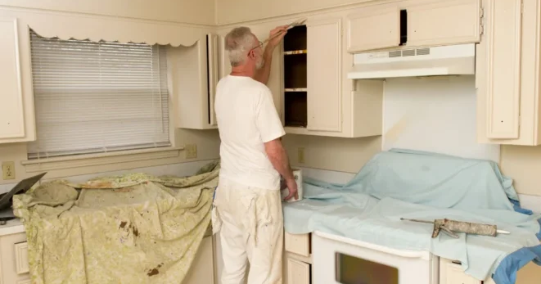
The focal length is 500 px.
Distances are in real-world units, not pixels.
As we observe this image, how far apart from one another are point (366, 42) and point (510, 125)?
2.73 ft

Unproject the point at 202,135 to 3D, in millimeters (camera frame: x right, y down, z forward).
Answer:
(-514, -50, 3798)

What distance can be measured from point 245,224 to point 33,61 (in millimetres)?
1607

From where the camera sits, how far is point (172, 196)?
2.89m

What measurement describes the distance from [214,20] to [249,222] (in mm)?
1577

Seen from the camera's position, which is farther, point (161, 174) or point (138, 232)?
point (161, 174)

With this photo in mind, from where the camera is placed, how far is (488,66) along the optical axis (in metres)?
2.26

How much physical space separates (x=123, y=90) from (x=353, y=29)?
1.61m

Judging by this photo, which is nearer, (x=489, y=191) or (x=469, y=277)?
(x=469, y=277)

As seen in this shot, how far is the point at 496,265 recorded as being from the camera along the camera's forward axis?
1.96 metres

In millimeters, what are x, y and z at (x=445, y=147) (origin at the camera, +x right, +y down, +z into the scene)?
(955, 31, 2761)

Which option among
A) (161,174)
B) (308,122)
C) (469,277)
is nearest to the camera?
(469,277)

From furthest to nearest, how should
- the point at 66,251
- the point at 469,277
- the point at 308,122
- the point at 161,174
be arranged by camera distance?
the point at 161,174 > the point at 308,122 > the point at 66,251 > the point at 469,277

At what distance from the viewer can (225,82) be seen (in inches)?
106

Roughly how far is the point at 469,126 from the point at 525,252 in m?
0.83

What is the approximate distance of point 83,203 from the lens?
108 inches

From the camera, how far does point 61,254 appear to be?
8.11ft

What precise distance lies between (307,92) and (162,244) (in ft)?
4.00

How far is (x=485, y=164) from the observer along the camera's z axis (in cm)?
251

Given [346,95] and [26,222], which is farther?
[346,95]

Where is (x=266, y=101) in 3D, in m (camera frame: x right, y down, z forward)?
(-0.02, -0.21, 2.54)

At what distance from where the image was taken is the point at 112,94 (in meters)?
3.34

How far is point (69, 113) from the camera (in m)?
3.14
